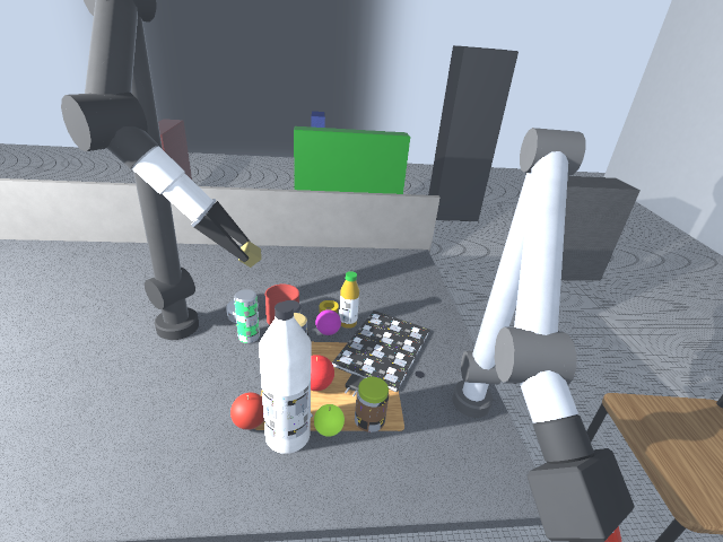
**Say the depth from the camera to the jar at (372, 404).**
78.1 cm

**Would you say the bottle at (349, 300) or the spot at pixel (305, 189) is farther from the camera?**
the spot at pixel (305, 189)

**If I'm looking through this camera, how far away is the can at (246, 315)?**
97.8 cm

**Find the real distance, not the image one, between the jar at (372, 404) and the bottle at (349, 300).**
33.8 cm

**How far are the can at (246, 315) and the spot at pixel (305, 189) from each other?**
143.4 cm

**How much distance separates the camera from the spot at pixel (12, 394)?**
84.0 cm

